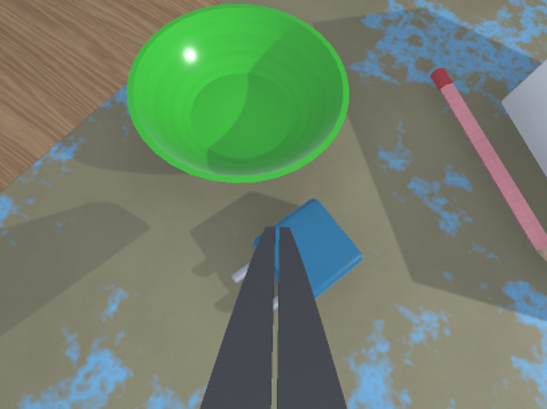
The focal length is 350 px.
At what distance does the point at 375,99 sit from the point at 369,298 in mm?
117

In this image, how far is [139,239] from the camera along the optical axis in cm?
17.3

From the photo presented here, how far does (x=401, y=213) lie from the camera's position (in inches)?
7.31

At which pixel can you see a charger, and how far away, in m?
(314,247), 0.158 m

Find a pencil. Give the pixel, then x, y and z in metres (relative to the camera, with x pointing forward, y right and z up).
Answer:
(495, 169), at (0.189, 0.122, 0.020)

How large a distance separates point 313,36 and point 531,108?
0.132 meters

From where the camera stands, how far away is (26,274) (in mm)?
165

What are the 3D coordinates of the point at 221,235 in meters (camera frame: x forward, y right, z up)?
(0.176, -0.026, -0.015)

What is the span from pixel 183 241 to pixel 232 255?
0.082ft

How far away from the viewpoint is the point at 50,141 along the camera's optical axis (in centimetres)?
99.3

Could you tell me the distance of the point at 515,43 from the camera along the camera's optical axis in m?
0.232

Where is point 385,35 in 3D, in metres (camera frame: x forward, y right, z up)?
(0.228, 0.077, 0.117)

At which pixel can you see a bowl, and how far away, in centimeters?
[237, 92], 20.0 centimeters

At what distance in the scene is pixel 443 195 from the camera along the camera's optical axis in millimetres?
190

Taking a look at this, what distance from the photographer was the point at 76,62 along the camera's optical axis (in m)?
1.088

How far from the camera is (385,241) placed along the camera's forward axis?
0.591 ft
